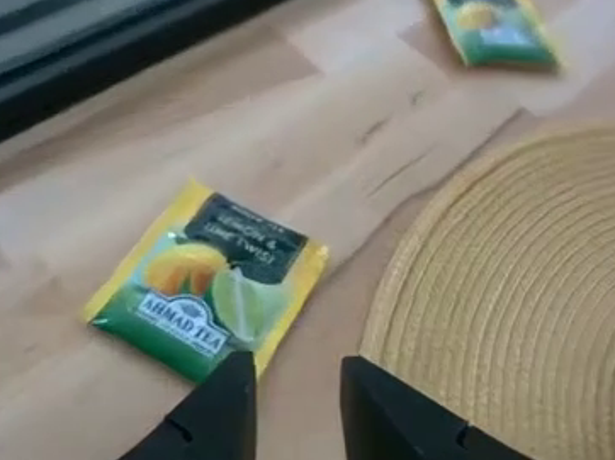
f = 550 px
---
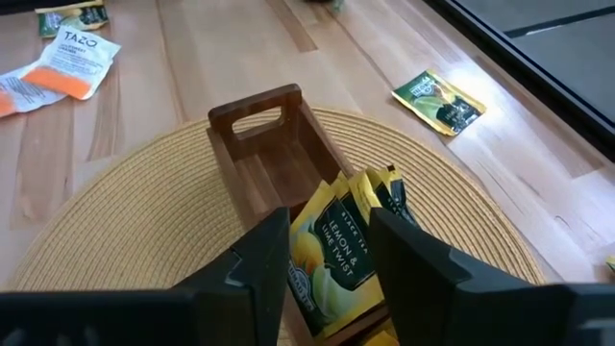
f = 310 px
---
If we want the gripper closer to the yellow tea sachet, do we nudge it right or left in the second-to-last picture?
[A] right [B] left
[B] left
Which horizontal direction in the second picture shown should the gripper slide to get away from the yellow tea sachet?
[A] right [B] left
[B] left
